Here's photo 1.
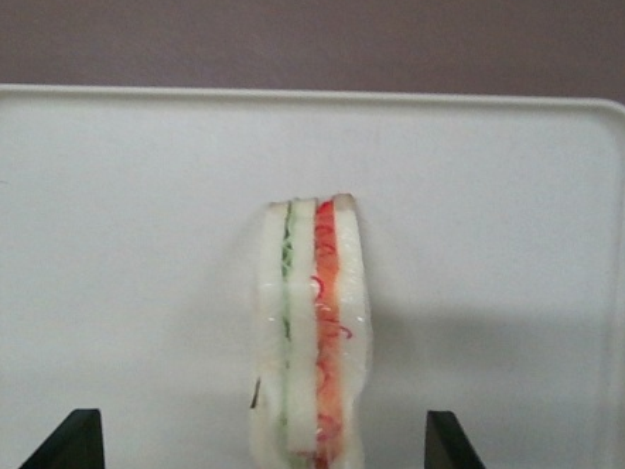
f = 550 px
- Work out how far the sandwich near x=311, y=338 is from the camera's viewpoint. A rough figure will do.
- 231 mm.
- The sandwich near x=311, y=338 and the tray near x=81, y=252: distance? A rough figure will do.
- About 151 mm, straight-line.
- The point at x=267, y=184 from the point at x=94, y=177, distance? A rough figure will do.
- Roughly 96 mm in a straight line.
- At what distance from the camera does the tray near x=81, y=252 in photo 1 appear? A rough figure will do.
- Close to 303 mm.
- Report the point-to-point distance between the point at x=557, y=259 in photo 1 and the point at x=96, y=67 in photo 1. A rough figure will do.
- Roughly 272 mm in a straight line.
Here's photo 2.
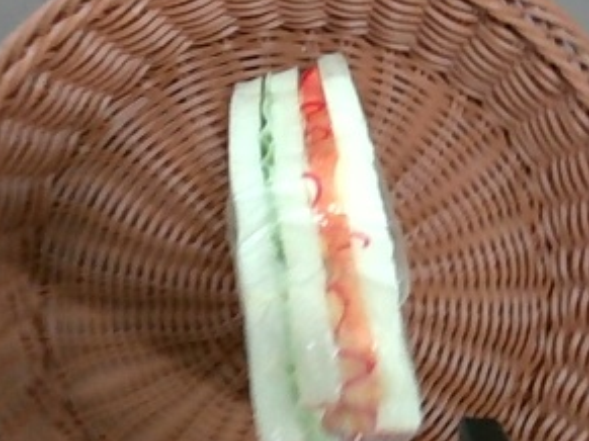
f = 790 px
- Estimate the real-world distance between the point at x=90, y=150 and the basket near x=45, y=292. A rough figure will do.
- Best guess: 62 mm.
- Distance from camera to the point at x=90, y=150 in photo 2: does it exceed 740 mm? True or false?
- False.
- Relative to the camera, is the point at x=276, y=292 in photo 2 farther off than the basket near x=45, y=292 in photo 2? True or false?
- False.
